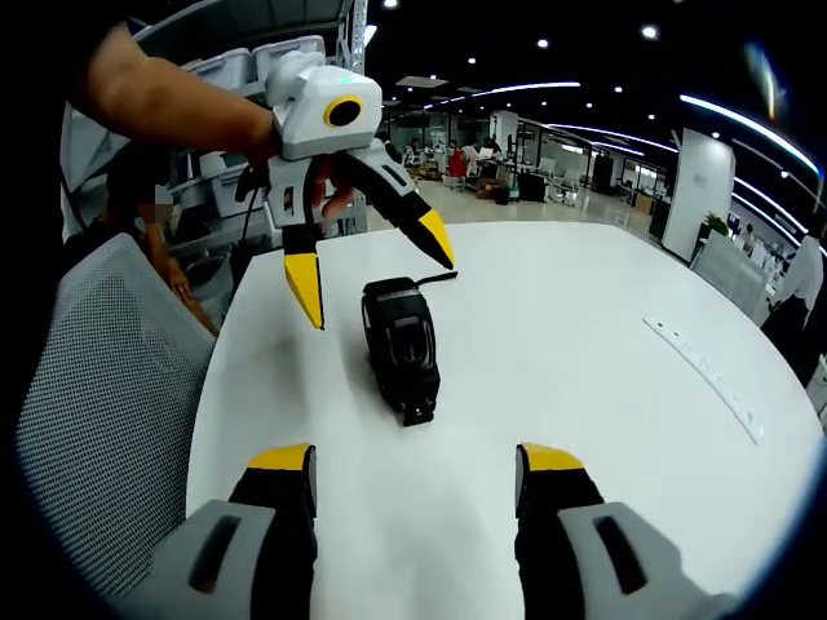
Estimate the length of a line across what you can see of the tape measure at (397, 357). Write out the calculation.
Physical size ≈ 9.8 cm
Edge pixels: (390, 406), (410, 280)
Size in the image = √((410 - 390)² + (406 - 280)²) = 128 px
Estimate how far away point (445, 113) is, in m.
5.050
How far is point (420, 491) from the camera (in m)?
0.155
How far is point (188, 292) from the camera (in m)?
0.682
